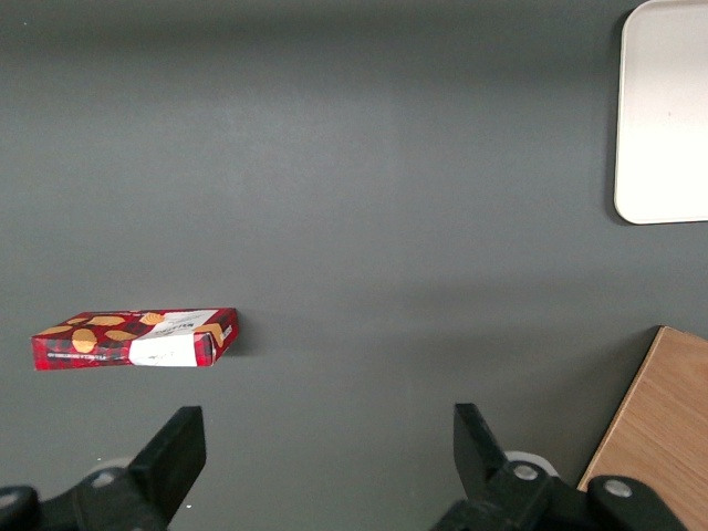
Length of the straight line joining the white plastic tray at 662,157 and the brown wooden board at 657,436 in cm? 34.3cm
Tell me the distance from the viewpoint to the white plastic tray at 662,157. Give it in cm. 53.8cm
